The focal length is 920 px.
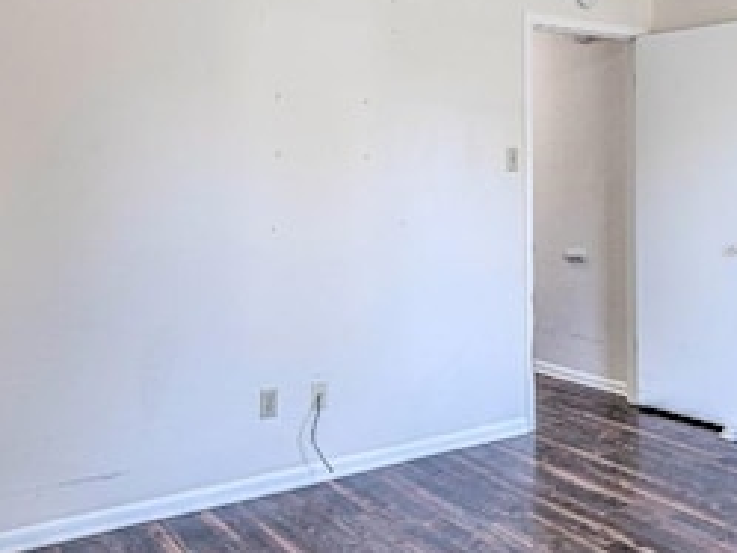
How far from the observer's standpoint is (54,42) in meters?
3.23

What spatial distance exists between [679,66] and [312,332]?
2267mm

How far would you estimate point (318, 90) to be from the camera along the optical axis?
148 inches

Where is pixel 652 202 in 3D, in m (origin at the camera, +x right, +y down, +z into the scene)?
(1.50, -0.39, 4.66)

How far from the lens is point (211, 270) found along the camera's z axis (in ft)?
11.9

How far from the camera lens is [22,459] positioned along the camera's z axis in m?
3.35

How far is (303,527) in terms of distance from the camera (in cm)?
347

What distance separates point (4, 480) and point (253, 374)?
91cm

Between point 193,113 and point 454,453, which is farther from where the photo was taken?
point 454,453

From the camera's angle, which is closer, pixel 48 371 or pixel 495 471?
pixel 48 371

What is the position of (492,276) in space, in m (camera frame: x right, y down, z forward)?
(0.60, -0.01, 4.33)

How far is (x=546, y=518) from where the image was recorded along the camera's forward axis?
3.43 meters

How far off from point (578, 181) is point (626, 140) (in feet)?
1.66

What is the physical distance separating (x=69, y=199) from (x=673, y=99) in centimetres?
289

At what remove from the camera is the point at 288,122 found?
3.72m

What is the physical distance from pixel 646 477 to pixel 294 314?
160cm

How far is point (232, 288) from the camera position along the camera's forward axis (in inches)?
144

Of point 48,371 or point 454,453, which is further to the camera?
point 454,453

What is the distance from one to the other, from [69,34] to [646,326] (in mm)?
3172

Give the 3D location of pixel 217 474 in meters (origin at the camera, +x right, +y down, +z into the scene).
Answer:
(-0.55, 0.74, 3.73)

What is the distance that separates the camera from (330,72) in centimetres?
379
